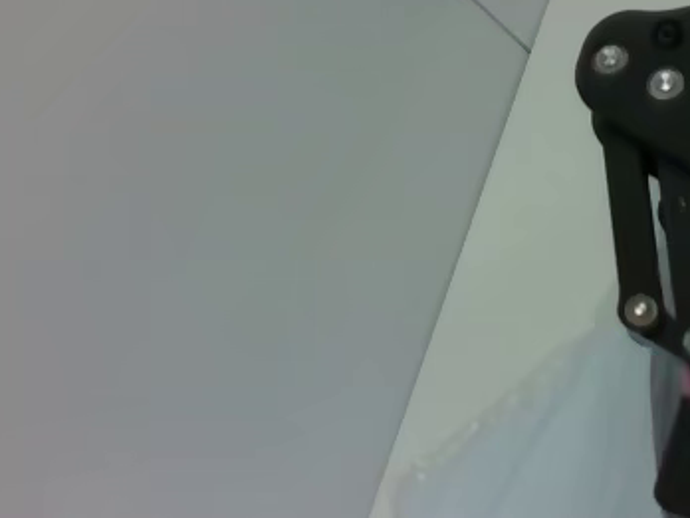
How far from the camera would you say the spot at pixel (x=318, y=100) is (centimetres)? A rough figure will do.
The depth is 59 cm.
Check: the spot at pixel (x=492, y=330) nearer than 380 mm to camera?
no
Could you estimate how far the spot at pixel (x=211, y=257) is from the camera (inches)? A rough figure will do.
Depth: 21 in.
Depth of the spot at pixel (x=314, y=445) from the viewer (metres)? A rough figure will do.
It's about 0.55 m away.
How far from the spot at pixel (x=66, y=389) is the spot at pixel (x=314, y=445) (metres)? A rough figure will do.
Close to 0.13 m.
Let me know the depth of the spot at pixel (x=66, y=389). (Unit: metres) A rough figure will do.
The depth is 0.48 m.
